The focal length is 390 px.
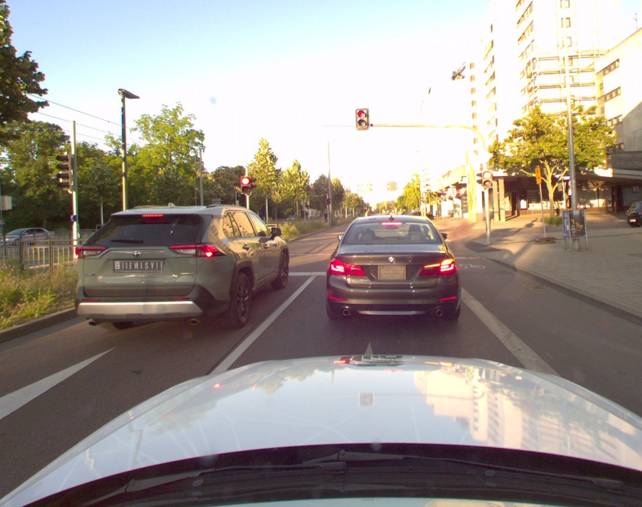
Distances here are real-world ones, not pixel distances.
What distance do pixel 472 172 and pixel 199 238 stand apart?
4090 centimetres

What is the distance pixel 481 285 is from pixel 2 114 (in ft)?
30.9

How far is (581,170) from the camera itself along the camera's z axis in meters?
31.1

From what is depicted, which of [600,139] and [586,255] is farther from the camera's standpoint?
[600,139]

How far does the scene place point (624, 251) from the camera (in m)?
9.98

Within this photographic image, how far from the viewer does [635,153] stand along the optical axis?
117ft

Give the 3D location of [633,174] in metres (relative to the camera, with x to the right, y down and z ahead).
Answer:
(29.00, -7.15, 32.00)

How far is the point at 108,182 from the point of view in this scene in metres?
28.7

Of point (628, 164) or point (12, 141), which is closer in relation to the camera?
point (12, 141)

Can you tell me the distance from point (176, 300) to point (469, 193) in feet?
140

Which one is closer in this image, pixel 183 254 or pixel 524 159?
pixel 183 254

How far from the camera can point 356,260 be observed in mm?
4765

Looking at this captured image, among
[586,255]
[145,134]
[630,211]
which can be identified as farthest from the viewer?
[145,134]

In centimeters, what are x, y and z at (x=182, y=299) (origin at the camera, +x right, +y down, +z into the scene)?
(-152, 49, 463)

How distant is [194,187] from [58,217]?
21971 mm

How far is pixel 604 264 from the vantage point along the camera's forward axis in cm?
823

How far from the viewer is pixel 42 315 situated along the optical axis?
626 cm

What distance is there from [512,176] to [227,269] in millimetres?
39716

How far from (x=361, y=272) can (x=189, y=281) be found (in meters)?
1.99

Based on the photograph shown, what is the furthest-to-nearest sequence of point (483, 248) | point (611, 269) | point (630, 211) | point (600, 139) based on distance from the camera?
point (600, 139) → point (630, 211) → point (483, 248) → point (611, 269)

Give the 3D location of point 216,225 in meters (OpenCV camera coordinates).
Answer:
(-1.30, -0.37, 5.07)

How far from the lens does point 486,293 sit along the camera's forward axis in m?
6.81

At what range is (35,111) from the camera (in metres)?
7.33
